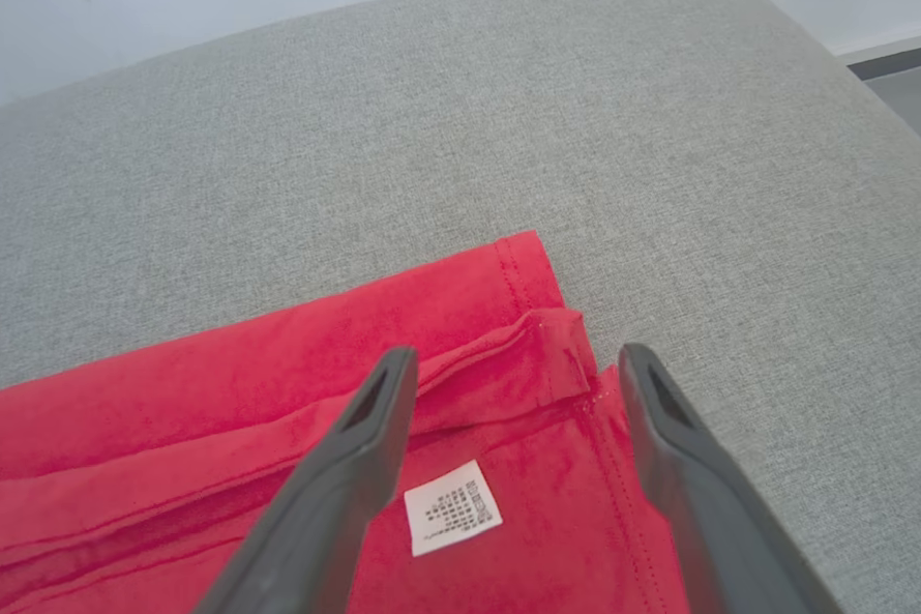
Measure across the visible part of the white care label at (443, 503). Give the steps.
Actual span ≈ 2.1 cm
Edge pixels: (433, 481), (459, 540)
Span in the image = √((459 − 433)² + (540 − 481)²) = 64 px
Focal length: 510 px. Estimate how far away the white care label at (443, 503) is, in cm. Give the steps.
Depth = focal length × actual span / span in the image = 510 × 2.1 / 64 = 16.7 cm
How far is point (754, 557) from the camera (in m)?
0.06
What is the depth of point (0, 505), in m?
0.16
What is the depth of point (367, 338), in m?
0.20
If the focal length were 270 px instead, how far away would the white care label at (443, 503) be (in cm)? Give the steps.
Depth = focal length × actual span / span in the image = 270 × 2.1 / 64 = 8.9 cm
